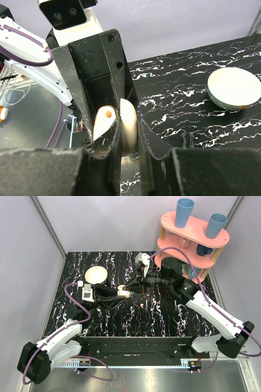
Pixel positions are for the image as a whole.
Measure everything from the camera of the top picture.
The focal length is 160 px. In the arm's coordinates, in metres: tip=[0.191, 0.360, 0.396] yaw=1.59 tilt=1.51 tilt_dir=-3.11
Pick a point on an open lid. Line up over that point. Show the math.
Open lid: pixel (129, 122)
Spot straight below the gripper: (153, 184)
Gap right in the image ≈ 0.001 m
Gap up in the image ≈ -0.008 m, ignoring height (the point only appears above the landing spot because of the viewpoint)
Image right, in the arm's axes = (cos(yaw), sin(yaw)) = (cos(1.59), sin(1.59)) = (-0.019, 1.000)
Image up, in the arm's axes = (-sin(yaw), cos(yaw)) = (-1.000, -0.019)
Move = gap right × image right + gap up × image up = 0.001 × (-0.019, 1.000) + (-0.008) × (-1.000, -0.019) = (0.008, 0.001) m
Target = tip + move = (0.191, 0.360) + (0.008, 0.001) = (0.199, 0.361) m
Distance to move = √(0.008² + 0.001²) = 0.008 m
Lined up already (within 0.02 m)? 0.008 < 0.02, so yes
